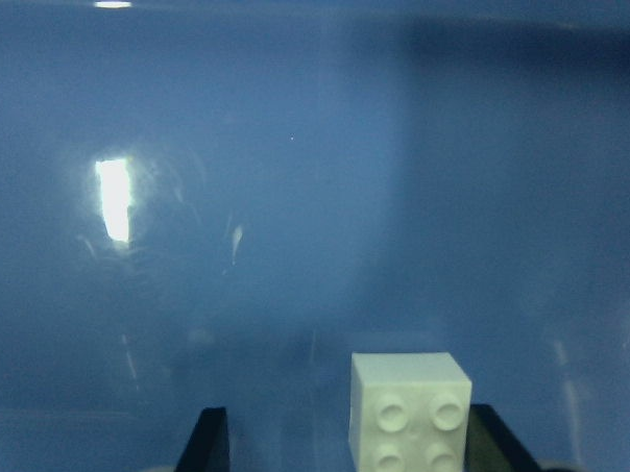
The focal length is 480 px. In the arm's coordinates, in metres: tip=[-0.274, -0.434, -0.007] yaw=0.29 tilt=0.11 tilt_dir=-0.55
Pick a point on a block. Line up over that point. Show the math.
Block: pixel (409, 398)
Going straight down, the gripper lands at: (343, 425)
Gap right in the image ~ 0.017 m
Gap up in the image ~ 0.019 m
Image right, in the arm's axes = (cos(yaw), sin(yaw)) = (cos(0.29), sin(0.29)) = (0.958, 0.286)
Image up, in the arm's axes = (-sin(yaw), cos(yaw)) = (-0.286, 0.958)
Move = gap right * image right + gap up * image up = 0.017 * (0.958, 0.286) + 0.019 * (-0.286, 0.958) = (0.011, 0.023) m
Target = tip + move = (-0.274, -0.434) + (0.011, 0.023) = (-0.263, -0.411) m
Distance to move = sqrt(0.011**2 + 0.023**2) = 0.025 m
Lined up before moving (within 0.02 m)? 0.025 >= 0.02, so no
